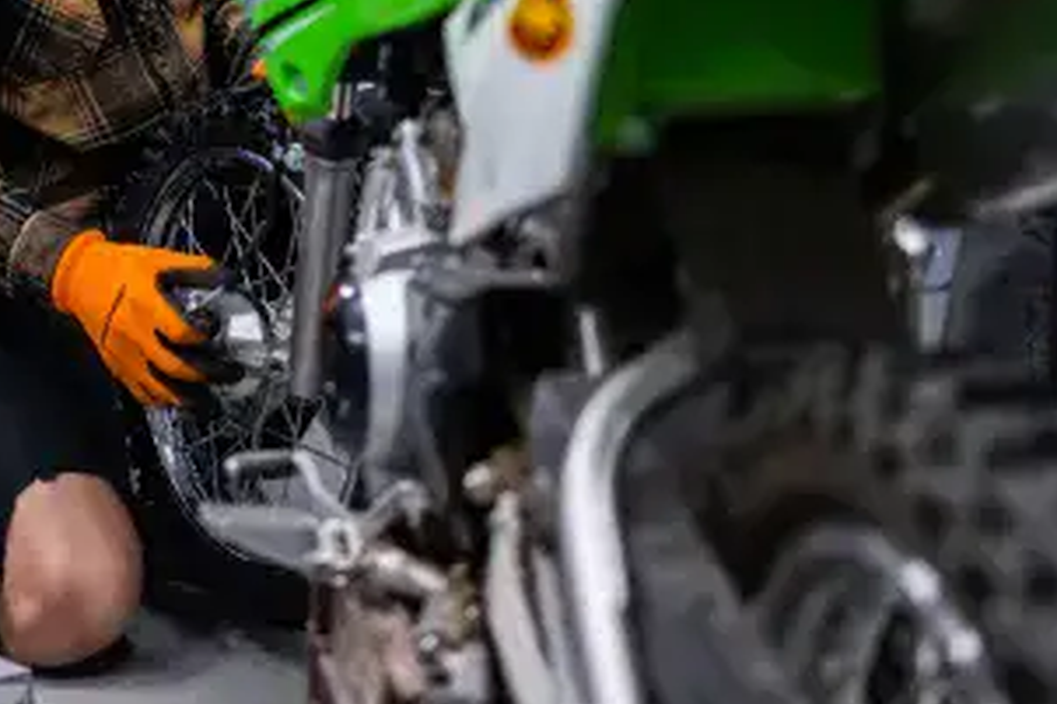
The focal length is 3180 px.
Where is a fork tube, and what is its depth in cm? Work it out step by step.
Pixel: (320, 239)
Endpoints: (299, 397), (341, 106)
Size in the image = √((341 - 299)² + (397 - 106)²) = 294 px
True size ≈ 25.7 cm
Distance from the camera = focal length · true size / size in the image = 3180 · 25.7 / 294 = 278.0 cm
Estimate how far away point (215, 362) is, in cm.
305.1
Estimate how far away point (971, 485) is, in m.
2.06
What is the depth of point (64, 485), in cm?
346.9
